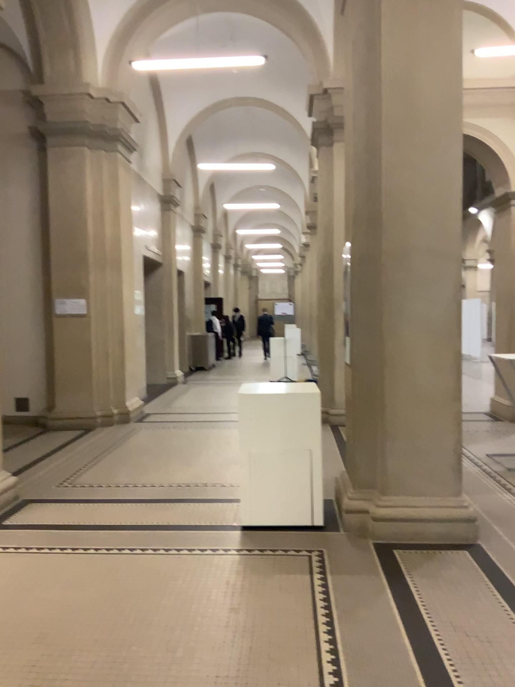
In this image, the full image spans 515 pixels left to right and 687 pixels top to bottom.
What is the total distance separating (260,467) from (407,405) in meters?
1.14

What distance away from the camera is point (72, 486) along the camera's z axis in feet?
16.1

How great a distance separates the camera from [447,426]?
13.1 ft

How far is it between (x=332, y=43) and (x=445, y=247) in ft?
5.62

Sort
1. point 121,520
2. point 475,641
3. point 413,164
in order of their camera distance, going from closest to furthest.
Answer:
point 475,641 → point 413,164 → point 121,520

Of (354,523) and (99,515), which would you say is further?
(99,515)

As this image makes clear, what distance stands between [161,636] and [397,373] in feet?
7.30

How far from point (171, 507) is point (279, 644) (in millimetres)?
1978

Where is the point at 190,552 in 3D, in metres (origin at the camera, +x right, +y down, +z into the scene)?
(-0.42, 1.39, 3.64)

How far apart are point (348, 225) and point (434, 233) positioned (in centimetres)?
61

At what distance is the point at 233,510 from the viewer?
14.4 ft

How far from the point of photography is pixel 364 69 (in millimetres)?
3965

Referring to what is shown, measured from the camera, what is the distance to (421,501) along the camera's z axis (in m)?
3.94

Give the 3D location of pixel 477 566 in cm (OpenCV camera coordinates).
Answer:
(133, 138, 342)

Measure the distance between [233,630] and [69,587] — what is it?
1.05m

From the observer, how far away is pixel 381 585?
126 inches

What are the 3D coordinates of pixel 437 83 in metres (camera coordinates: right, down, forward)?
(1.23, -1.71, 3.85)

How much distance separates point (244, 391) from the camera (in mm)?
4215

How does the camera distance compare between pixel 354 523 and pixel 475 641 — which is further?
pixel 354 523

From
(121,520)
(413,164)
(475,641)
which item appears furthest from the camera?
(121,520)

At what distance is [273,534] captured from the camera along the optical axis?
3.95 metres

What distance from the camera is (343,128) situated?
414cm
